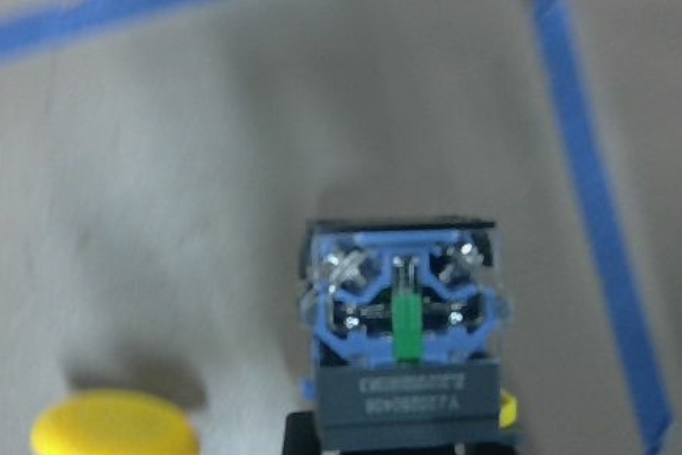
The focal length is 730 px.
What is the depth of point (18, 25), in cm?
20.7
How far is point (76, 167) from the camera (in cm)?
20.9
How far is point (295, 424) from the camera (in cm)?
15.1
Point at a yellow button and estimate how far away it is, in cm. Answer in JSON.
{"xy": [108, 443], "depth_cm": 19.7}
